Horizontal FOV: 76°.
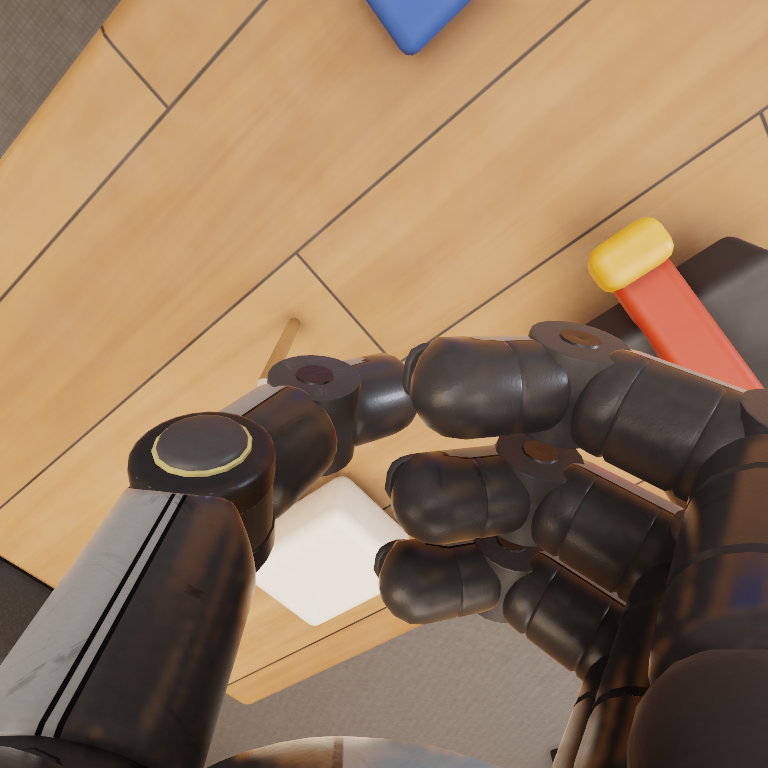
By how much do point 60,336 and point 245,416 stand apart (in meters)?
0.38

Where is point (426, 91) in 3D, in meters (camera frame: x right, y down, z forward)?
(0.027, -0.186, 0.314)

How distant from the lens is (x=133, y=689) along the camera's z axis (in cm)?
6.2

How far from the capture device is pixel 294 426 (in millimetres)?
117

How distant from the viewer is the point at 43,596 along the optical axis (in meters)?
1.69

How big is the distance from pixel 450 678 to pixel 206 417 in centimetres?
224.1

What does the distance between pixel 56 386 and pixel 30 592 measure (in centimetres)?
167.8

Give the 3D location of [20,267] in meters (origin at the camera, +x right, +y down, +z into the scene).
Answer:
(-0.280, -0.090, 0.380)

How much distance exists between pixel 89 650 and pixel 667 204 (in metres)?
0.40

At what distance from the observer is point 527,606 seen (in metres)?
0.12

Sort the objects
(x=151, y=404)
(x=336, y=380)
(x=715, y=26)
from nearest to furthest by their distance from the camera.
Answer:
(x=336, y=380) < (x=715, y=26) < (x=151, y=404)

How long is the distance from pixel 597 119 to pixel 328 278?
210 mm

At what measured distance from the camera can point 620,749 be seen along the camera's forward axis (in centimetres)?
6.6

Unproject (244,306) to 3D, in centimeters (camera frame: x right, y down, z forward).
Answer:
(-11.0, -6.1, 39.0)

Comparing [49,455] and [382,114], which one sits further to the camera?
[49,455]

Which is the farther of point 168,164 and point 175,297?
point 175,297

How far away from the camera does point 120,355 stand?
0.42 metres

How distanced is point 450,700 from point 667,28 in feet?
7.70

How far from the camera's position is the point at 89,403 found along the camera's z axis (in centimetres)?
44.1

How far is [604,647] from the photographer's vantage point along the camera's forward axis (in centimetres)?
11.4

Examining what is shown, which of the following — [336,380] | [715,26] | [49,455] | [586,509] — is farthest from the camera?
[49,455]

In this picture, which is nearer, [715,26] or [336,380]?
[336,380]

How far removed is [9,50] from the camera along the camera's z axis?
971mm
